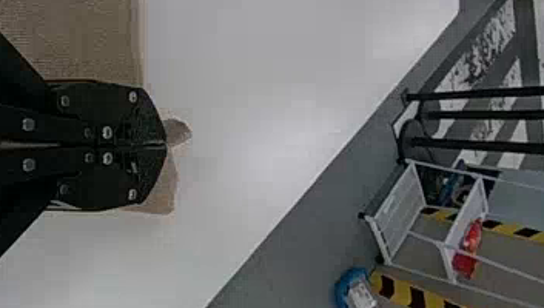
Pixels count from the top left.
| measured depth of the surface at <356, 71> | 2 ft. |
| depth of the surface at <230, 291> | 5 ft. |
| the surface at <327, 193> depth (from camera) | 6 ft. |
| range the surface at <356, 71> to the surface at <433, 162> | 7 ft. |
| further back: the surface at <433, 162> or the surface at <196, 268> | The surface at <433, 162>. |
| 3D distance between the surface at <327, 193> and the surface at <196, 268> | 5 ft. |
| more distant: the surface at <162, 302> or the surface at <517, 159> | The surface at <517, 159>. |
